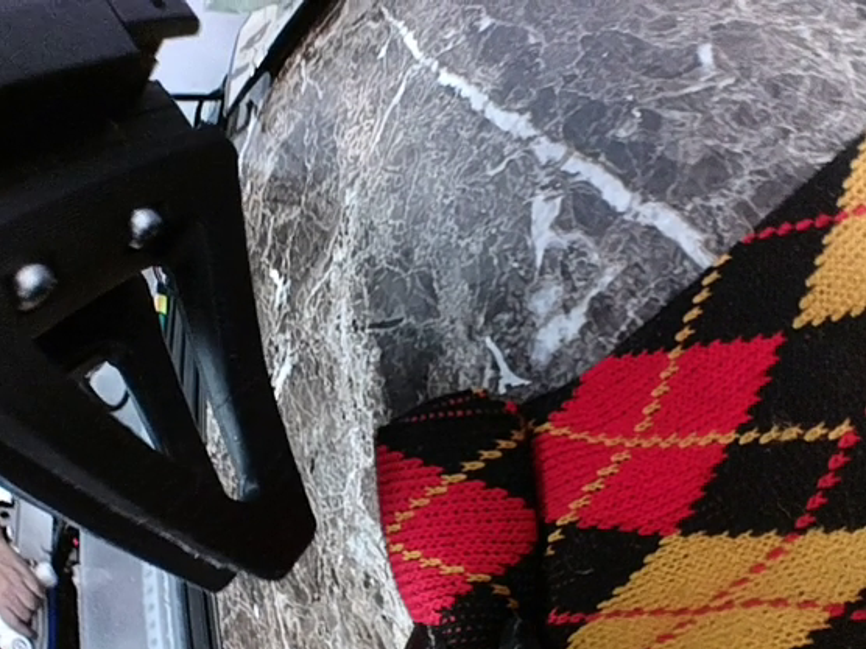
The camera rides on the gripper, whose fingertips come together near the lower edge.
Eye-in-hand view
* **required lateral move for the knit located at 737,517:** right
